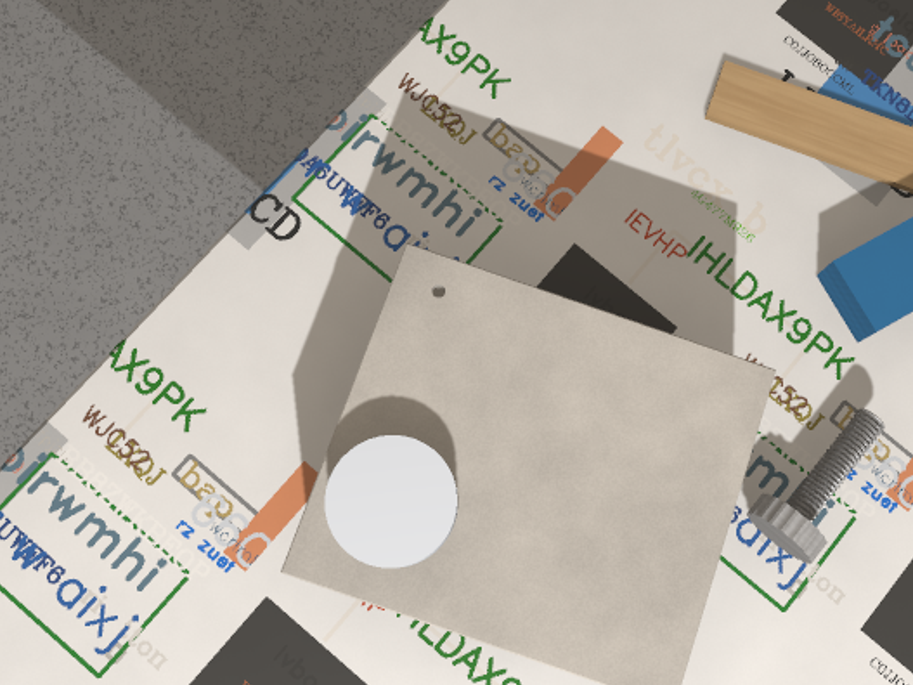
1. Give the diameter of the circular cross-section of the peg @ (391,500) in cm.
4.0 centimetres
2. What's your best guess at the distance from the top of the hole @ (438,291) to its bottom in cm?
0.3 centimetres
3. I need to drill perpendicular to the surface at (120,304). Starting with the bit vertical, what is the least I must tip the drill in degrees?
0 deg
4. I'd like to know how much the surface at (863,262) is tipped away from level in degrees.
0 deg
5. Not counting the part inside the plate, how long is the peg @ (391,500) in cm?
1.2 centimetres
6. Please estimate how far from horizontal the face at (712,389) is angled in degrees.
0 deg
